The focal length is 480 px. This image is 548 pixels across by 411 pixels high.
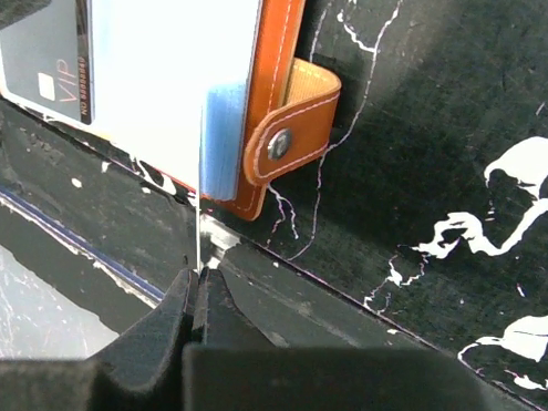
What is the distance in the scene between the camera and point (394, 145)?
0.521 feet

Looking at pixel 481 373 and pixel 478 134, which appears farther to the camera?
pixel 481 373

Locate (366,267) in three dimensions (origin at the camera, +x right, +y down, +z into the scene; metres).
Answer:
(0.034, 0.023, 0.184)

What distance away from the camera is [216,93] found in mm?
158

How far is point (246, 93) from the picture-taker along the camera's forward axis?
0.503 ft

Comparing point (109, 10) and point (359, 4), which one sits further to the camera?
point (109, 10)

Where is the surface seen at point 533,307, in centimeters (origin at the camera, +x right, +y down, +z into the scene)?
(8.2, 3.3, 16.1)

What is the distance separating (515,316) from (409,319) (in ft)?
0.117

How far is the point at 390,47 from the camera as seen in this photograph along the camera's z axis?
0.146 meters

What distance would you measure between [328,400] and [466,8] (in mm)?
129

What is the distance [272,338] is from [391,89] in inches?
5.19

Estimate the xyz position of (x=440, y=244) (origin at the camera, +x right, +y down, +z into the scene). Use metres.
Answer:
(0.055, 0.013, 0.167)

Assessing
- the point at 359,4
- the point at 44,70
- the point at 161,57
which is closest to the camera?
the point at 359,4

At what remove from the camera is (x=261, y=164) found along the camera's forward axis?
0.462ft

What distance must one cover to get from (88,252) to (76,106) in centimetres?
9.8

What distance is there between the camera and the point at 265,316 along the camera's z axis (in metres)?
0.227

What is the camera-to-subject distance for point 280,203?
0.621 ft

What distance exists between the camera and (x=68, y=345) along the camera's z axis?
33.5 centimetres

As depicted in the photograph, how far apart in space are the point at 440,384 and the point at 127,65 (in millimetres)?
173

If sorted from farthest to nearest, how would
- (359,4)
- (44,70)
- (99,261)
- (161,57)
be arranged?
1. (99,261)
2. (44,70)
3. (161,57)
4. (359,4)

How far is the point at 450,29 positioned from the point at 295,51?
1.85 inches

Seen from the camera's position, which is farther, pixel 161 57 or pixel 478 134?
pixel 161 57

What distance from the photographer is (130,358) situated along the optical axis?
77 mm
